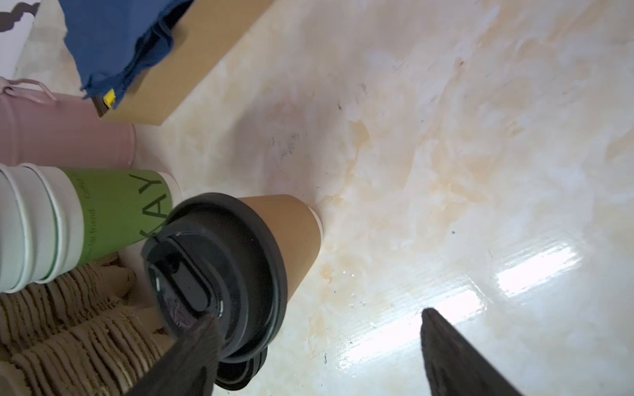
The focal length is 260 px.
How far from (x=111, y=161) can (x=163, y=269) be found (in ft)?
0.74

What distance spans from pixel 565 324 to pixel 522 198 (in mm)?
76

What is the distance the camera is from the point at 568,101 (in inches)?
5.84

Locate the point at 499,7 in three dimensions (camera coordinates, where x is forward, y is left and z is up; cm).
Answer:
(15.4, -11.5, 11.2)

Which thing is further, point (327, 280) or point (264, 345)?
point (327, 280)

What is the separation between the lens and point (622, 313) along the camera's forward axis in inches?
6.05

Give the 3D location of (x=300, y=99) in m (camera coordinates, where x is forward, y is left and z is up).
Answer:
(0.219, 0.014, 0.080)

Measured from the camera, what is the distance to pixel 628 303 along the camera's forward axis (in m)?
0.15

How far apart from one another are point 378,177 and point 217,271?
0.13m

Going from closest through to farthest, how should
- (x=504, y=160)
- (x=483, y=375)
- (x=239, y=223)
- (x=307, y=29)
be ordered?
(x=483, y=375), (x=239, y=223), (x=504, y=160), (x=307, y=29)

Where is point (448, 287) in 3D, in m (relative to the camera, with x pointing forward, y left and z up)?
(0.191, -0.095, -0.059)

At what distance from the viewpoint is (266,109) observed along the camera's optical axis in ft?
0.77

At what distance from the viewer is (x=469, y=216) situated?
179 millimetres

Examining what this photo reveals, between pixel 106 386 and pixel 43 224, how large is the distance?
14.0cm

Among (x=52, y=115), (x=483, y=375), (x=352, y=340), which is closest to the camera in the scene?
(x=483, y=375)

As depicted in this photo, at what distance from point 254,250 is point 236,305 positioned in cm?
2.7

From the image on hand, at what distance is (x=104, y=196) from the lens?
22.1 centimetres

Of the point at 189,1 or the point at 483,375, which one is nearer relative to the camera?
the point at 483,375

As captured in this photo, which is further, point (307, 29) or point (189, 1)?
point (307, 29)

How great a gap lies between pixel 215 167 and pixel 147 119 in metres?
0.09

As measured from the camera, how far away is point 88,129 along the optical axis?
27.4 cm

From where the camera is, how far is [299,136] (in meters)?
0.22

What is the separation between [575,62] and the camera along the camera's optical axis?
0.14 metres
